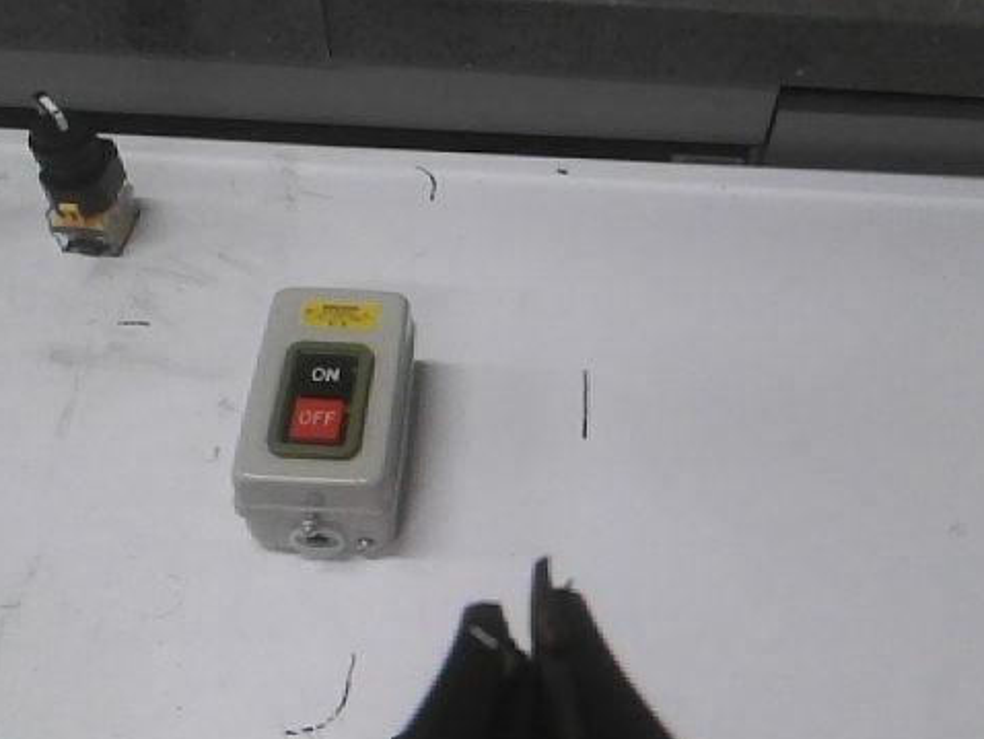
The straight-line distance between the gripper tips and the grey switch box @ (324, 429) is 10.1 in.
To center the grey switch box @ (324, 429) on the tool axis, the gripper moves 2.8 in to the left and 2.6 in down.
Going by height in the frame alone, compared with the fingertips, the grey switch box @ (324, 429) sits higher.
